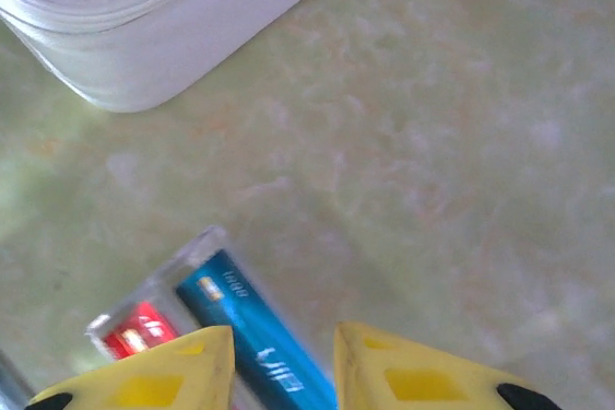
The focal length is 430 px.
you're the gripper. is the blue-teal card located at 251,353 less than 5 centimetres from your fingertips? No
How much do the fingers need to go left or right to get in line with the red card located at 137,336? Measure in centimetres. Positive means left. +6.1
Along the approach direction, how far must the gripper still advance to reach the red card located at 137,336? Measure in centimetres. 6.7
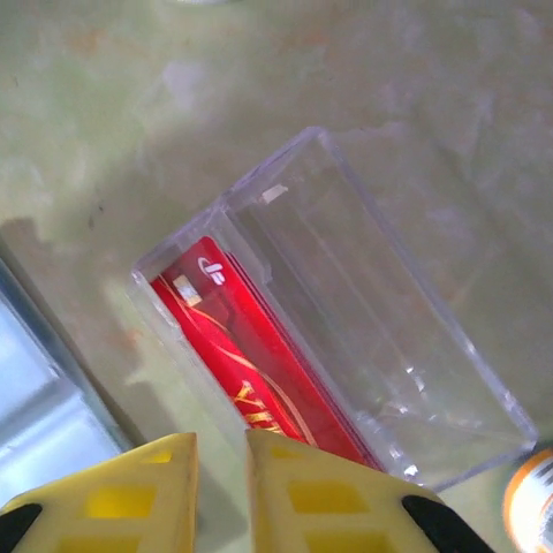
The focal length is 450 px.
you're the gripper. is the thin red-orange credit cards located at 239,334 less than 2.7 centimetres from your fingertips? No
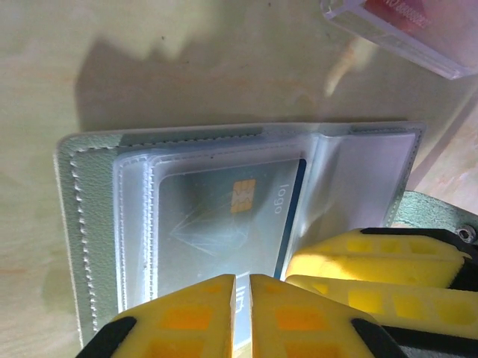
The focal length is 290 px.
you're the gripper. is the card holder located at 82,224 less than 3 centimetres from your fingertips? No
